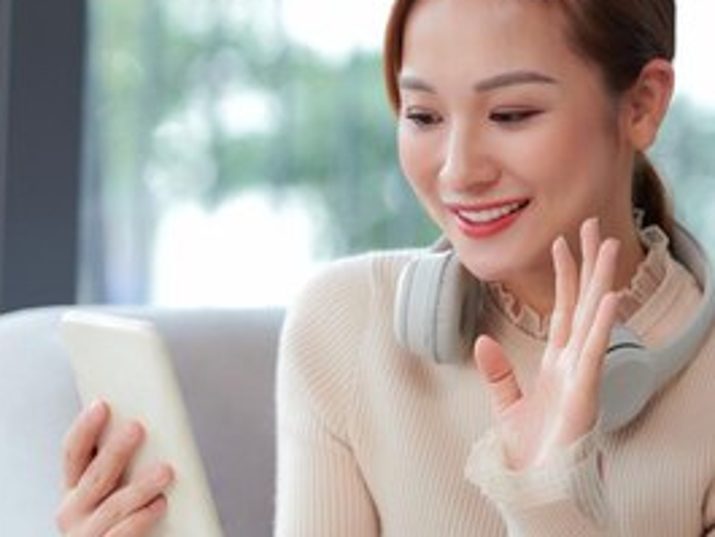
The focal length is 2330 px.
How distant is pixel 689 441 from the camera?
1.75m

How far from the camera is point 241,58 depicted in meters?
4.01

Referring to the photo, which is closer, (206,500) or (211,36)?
(206,500)

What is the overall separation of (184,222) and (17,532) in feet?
6.69

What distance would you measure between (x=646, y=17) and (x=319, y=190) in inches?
95.2

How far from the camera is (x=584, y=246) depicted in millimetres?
1576

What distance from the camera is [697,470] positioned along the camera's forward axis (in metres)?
1.74

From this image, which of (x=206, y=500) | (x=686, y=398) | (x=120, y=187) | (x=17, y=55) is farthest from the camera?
(x=120, y=187)

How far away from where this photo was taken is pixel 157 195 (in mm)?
3930

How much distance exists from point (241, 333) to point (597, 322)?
0.65 metres

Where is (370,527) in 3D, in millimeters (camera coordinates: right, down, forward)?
(10, 199, 1801)

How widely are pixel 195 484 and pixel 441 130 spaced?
367mm

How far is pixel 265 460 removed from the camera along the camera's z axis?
212cm

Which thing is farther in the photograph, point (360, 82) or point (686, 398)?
point (360, 82)

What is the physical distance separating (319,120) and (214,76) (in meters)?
0.21

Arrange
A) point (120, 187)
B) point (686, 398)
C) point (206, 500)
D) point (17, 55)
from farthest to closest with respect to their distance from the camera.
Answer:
point (120, 187), point (17, 55), point (686, 398), point (206, 500)

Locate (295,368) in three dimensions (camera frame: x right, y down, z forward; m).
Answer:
(-0.05, 0.08, 1.84)

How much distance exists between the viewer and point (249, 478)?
2110 mm

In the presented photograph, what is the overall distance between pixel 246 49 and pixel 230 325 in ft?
6.32

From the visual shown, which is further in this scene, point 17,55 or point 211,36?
point 211,36

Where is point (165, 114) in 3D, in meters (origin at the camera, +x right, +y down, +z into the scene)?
(-0.33, -0.26, 3.96)

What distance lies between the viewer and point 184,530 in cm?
149

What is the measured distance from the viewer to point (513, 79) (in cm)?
167
